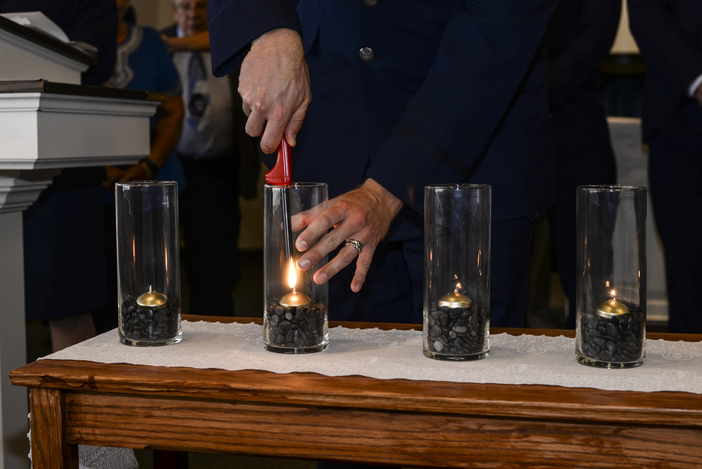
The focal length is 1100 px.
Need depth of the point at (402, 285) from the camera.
2.12 meters
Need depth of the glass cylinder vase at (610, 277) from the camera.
1.47 meters
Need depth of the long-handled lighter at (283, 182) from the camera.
1.61 meters
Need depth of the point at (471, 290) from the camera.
1.50 meters
